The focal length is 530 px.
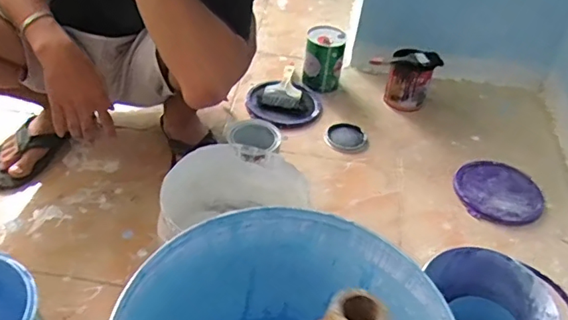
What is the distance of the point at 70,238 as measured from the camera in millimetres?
951

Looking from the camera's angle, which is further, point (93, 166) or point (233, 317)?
point (93, 166)

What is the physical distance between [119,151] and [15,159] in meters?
0.20

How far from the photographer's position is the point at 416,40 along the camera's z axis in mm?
1550

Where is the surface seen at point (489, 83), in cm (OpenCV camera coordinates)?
(57.1, -21.1, 146.1)

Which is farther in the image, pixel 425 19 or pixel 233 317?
pixel 425 19

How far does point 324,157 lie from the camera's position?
118.8 cm

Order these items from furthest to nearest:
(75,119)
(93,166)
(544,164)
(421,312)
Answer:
(544,164), (93,166), (75,119), (421,312)

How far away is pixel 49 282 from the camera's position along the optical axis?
2.880 ft

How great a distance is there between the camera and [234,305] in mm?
644

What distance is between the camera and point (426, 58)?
1259 mm

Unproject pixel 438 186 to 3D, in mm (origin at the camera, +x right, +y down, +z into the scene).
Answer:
(337, 58, 1142)

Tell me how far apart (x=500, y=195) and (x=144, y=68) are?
0.78 metres

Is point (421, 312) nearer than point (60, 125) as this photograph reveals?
Yes

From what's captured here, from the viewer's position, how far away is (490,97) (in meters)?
1.43

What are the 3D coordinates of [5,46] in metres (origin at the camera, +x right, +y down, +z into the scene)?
(-0.469, -0.190, 0.884)

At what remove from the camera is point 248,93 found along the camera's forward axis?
1.29 meters

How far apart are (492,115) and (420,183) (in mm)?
399

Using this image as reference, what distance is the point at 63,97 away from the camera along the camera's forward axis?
2.784 feet

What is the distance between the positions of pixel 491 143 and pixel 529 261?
0.35 meters

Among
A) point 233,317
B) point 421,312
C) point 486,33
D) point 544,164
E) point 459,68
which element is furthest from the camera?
point 459,68

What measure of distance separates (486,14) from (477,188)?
1.546 ft

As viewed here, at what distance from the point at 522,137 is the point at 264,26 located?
0.80m
